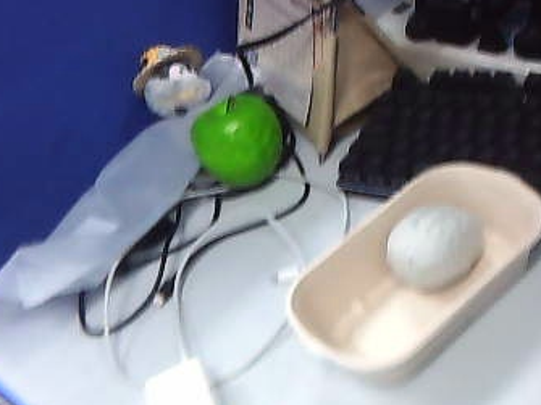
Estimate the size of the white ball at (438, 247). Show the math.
Real size ≈ 6.6 cm
Opposite edges: (386, 247), (482, 247)
Size in pixels = 482 − 386 = 96 px
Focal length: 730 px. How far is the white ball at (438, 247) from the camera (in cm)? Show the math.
Distance from the camera = focal length × real size ÷ size in pixels = 730 × 6.6 ÷ 96 = 50.2 cm
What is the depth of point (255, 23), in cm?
73.6
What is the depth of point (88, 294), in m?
0.656
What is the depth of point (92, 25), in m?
0.690
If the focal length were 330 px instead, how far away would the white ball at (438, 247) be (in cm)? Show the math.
Distance from the camera = focal length × real size ÷ size in pixels = 330 × 6.6 ÷ 96 = 22.7 cm
